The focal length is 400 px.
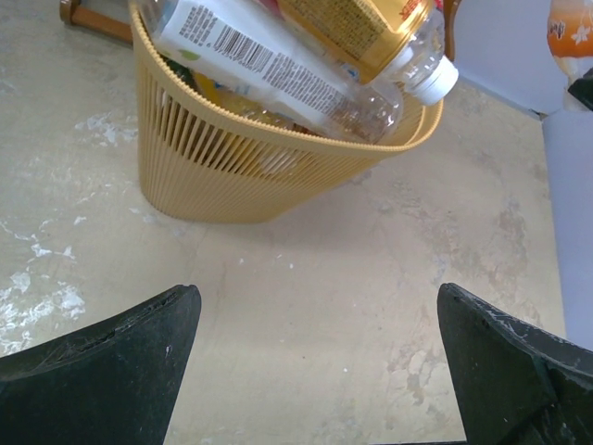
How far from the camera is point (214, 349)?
1.628 feet

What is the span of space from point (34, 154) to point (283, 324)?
353 millimetres

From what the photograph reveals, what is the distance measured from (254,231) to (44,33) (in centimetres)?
34.8

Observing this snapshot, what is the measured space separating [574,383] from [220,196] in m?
0.373

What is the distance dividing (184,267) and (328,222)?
218 millimetres

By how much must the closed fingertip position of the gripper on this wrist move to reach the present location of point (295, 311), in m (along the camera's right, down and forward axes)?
(-0.009, 0.096, 0.401)

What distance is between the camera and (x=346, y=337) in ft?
1.867

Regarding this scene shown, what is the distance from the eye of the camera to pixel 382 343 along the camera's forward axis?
59.0cm

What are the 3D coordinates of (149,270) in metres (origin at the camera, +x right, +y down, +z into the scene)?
(-0.172, 0.057, 0.491)

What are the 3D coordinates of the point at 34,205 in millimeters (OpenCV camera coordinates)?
(-284, -18, 463)

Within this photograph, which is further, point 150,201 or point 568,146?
point 568,146

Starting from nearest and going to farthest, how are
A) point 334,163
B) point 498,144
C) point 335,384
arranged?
1. point 334,163
2. point 335,384
3. point 498,144

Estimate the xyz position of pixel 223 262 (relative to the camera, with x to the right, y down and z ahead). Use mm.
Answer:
(-92, 52, 528)

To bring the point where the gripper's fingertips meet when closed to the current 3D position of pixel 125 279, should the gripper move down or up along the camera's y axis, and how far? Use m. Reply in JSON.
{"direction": "down", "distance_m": 0.040}

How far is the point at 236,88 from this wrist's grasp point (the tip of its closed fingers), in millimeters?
165

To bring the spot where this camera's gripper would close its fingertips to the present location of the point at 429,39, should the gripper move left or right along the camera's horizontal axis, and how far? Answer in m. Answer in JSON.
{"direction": "right", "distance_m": 0.072}

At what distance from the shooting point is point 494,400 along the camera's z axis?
0.091m

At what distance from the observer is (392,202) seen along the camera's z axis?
0.668m

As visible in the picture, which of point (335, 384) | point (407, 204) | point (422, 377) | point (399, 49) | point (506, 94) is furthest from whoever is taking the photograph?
point (506, 94)

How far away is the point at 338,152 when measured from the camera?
0.285m

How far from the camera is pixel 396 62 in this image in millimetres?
231

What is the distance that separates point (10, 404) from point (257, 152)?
0.248 meters

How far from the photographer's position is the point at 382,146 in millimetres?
304

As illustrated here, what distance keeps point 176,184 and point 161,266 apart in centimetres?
14.2

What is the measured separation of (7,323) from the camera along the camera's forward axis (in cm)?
42.6

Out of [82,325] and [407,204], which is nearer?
[82,325]

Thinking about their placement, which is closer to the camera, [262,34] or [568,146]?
[262,34]
